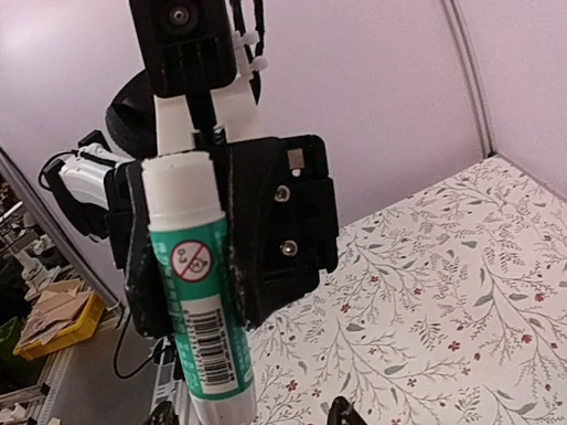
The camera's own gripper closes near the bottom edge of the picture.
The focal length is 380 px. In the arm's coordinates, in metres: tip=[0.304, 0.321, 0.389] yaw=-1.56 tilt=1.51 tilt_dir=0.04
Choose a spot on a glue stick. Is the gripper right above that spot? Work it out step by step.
Glue stick: at (186, 216)
Spot straight below the gripper: (251, 415)
Offset right in the picture ~ 0.010 m, after correcting for the viewing angle (in raw pixels, the point is left of the landing spot)
Offset up in the picture ~ 0.018 m
Picture right, in the arm's axes = (cos(yaw), sin(yaw)) = (cos(-1.56), sin(-1.56)) = (0.011, -1.000)
Picture up, in the arm's axes = (-sin(yaw), cos(yaw)) = (1.000, 0.011)
Move = offset right * picture right + offset up * picture up = 0.010 * (0.011, -1.000) + 0.018 * (1.000, 0.011) = (0.018, -0.010) m
Target = tip + move = (0.304, 0.321) + (0.018, -0.010) = (0.322, 0.311) m
Distance to move = sqrt(0.018**2 + (-0.010)**2) = 0.021 m
Lined up (within 0.02 m)? 0.021 >= 0.02, so no
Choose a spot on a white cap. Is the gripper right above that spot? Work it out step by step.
White cap: at (180, 180)
Spot straight below the gripper: (251, 415)
Offset right in the picture ~ 0.012 m, after correcting for the viewing angle (in raw pixels, the point is left of the landing spot)
Offset up in the picture ~ 0.022 m
Picture right, in the arm's axes = (cos(yaw), sin(yaw)) = (cos(-1.56), sin(-1.56)) = (0.011, -1.000)
Picture up, in the arm's axes = (-sin(yaw), cos(yaw)) = (1.000, 0.011)
Move = offset right * picture right + offset up * picture up = 0.012 * (0.011, -1.000) + 0.022 * (1.000, 0.011) = (0.022, -0.012) m
Target = tip + move = (0.304, 0.321) + (0.022, -0.012) = (0.326, 0.309) m
Distance to move = sqrt(0.022**2 + (-0.012)**2) = 0.025 m
Lined up (within 0.02 m)? 0.025 >= 0.02, so no
